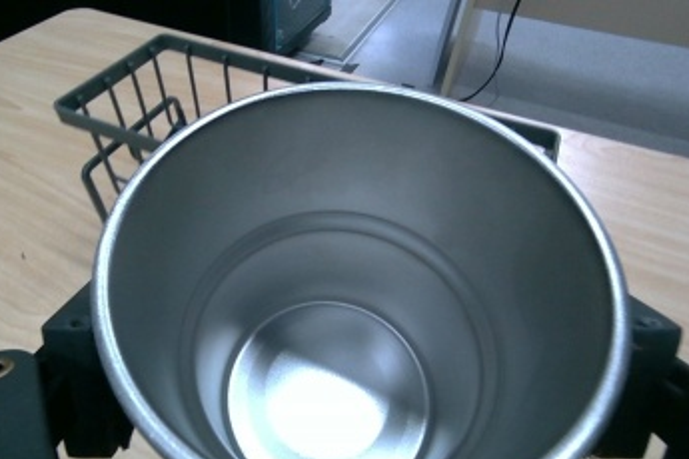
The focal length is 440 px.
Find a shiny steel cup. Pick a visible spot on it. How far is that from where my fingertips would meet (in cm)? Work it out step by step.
Where the fingertips would meet: at (333, 264), depth: about 11.2 cm
Shiny steel cup: at (362, 326), depth: about 10.5 cm
Forward = object depth - fingertip depth = 10.5 - 11.2 = -0.7 cm
Right of the fingertips: about 0.7 cm
Down from the fingertips: about 1.5 cm
Straight-line distance = sqrt(forward^2 + right^2 + down^2) = sqrt((-0.7)^2 + 0.7^2 + 1.5^2) = 1.8 cm
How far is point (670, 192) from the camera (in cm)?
32.6
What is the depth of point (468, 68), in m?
1.730
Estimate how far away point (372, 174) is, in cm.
8.5
